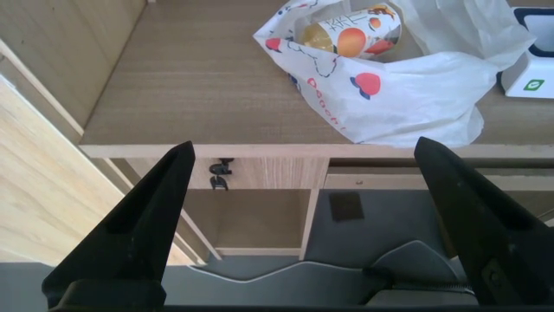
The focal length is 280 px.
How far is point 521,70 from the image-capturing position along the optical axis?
36.2 cm

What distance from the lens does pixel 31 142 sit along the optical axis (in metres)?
0.359

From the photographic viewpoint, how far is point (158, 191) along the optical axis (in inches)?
3.87

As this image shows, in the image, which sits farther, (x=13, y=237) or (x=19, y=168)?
(x=13, y=237)

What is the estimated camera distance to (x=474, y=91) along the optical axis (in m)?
0.294

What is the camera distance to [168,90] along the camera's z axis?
402 millimetres

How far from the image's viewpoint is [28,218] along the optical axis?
56.3 cm

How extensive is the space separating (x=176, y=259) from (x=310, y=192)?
502 mm

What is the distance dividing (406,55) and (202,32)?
33.0cm

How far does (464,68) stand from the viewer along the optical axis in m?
0.272

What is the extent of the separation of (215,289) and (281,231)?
0.281m

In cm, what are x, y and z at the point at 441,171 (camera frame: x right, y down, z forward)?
(6.3, 0.3, 10.9)

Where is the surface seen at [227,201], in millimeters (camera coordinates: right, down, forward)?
(-166, 128, 948)

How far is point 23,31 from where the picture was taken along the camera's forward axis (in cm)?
28.4

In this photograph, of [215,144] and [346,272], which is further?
[346,272]

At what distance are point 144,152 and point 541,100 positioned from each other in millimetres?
540

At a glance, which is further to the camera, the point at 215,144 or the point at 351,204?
the point at 351,204

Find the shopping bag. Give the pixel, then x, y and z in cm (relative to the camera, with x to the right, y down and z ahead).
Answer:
(407,95), at (12.9, -6.7, 28.3)
